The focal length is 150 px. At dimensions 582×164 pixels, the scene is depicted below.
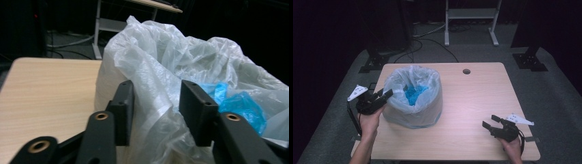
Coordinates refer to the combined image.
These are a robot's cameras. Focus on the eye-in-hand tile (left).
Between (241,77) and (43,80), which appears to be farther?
(43,80)

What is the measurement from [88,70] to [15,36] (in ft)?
4.033

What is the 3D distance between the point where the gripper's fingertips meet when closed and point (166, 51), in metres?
0.115

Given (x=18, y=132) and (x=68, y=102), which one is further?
(x=68, y=102)

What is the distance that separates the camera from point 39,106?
0.308m

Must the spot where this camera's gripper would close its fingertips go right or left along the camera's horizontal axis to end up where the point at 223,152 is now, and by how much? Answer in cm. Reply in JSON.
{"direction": "right", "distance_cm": 2.5}

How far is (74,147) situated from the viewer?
61 mm

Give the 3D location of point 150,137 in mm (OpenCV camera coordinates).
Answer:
(3, 32, 85)

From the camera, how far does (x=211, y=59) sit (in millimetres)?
224

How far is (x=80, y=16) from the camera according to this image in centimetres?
210.9

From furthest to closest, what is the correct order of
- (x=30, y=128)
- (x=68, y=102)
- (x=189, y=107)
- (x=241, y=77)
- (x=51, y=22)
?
(x=51, y=22) > (x=68, y=102) > (x=30, y=128) > (x=241, y=77) > (x=189, y=107)

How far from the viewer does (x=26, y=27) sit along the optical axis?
4.049ft

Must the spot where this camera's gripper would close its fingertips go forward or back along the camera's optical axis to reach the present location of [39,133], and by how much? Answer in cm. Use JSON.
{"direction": "forward", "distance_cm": 15.3}

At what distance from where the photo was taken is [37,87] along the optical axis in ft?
1.127

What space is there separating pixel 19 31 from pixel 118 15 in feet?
4.092

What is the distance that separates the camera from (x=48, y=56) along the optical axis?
1.647 meters

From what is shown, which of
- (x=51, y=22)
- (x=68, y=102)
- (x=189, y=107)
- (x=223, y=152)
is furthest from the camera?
(x=51, y=22)

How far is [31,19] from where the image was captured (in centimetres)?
122.0

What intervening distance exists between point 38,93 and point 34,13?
4.269 ft

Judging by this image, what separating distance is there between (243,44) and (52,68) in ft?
5.136

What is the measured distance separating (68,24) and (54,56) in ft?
2.301

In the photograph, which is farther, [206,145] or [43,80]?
[43,80]

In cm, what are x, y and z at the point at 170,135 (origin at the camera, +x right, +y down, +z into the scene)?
(1.5, 3.0, 8.4)

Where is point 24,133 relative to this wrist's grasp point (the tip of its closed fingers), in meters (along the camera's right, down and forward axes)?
(-0.222, 0.083, 0.145)

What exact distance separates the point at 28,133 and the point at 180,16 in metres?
2.331

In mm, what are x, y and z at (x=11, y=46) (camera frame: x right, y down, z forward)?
(-1121, -298, 1241)

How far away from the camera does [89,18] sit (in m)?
2.156
